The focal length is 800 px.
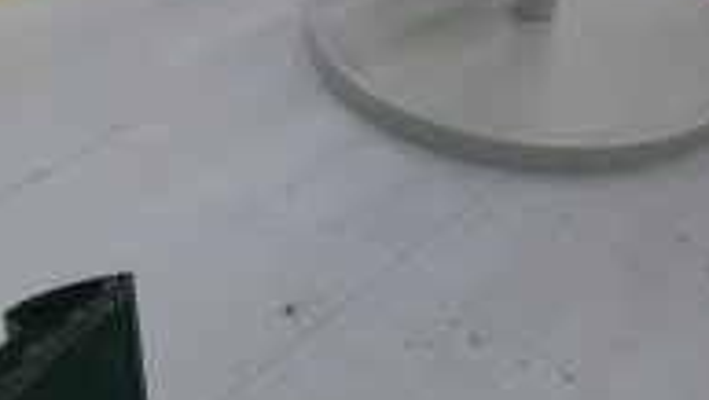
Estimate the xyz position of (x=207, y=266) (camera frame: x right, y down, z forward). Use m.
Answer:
(-0.048, 0.022, 0.269)

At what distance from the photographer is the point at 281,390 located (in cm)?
23.1

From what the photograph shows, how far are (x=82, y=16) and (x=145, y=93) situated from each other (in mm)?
74

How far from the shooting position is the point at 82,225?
28.5 cm

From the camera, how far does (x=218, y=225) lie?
0.933 feet

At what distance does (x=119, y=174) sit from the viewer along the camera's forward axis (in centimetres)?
30.5

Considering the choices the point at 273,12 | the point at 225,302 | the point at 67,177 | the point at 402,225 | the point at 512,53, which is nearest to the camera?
the point at 225,302

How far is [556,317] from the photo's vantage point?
25.1 centimetres

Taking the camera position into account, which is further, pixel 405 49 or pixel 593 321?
pixel 405 49

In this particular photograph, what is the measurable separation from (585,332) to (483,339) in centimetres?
3.3

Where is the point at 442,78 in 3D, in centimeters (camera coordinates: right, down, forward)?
(3.7, -4.9, 33.2)

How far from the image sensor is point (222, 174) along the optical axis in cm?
30.5

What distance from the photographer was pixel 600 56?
34.6 cm

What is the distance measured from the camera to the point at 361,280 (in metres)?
0.264

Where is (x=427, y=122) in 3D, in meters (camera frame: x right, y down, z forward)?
(0.029, -0.029, 0.311)

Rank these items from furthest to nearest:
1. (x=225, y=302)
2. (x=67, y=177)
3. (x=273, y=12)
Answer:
(x=273, y=12) > (x=67, y=177) > (x=225, y=302)

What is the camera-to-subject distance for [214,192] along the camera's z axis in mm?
298

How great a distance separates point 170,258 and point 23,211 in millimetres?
60

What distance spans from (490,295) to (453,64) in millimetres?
122

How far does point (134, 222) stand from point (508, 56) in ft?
0.558

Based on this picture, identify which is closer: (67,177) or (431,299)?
(431,299)

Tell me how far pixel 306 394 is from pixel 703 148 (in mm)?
194
